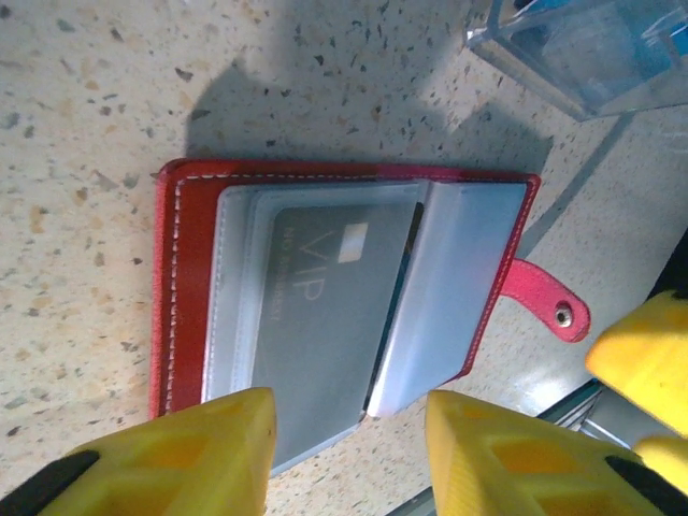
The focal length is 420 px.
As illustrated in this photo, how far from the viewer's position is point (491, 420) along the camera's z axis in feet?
0.241

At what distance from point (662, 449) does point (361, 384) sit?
84 mm

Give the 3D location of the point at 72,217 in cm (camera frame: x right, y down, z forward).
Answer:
(-4.9, -0.7, 7.5)

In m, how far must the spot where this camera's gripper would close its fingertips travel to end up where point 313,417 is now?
0.046

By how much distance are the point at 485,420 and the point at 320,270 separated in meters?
0.053

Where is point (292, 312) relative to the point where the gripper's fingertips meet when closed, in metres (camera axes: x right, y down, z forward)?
(-0.014, -0.020, 0.014)

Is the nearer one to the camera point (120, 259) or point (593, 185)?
point (120, 259)

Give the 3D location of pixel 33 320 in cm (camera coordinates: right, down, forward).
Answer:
(-5.8, 1.2, 7.8)

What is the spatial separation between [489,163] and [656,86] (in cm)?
6.6

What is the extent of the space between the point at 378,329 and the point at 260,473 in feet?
0.215

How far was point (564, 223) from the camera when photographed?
23.9cm

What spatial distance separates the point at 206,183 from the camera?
8.1cm

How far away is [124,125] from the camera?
7.4cm

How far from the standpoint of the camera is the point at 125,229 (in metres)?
0.082

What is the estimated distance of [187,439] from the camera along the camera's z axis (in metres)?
0.070

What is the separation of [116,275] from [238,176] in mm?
32

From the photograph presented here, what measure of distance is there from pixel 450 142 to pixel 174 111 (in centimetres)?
9.0

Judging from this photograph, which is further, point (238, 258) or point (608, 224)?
point (608, 224)

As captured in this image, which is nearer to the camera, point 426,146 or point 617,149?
point 426,146

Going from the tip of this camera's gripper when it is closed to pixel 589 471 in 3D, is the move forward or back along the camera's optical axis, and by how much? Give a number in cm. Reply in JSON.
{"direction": "back", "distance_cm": 3.4}

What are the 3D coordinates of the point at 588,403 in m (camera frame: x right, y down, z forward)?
(0.375, 0.224, 0.635)

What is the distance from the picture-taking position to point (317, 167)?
3.93 inches

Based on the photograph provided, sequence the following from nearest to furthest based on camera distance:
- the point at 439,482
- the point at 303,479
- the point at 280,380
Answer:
the point at 439,482 < the point at 280,380 < the point at 303,479

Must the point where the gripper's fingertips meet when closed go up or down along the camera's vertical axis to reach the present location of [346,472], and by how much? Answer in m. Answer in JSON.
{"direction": "down", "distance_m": 0.065}

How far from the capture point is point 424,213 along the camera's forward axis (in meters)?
0.128

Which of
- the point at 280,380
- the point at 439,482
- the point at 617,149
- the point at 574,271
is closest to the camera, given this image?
the point at 439,482

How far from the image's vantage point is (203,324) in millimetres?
93
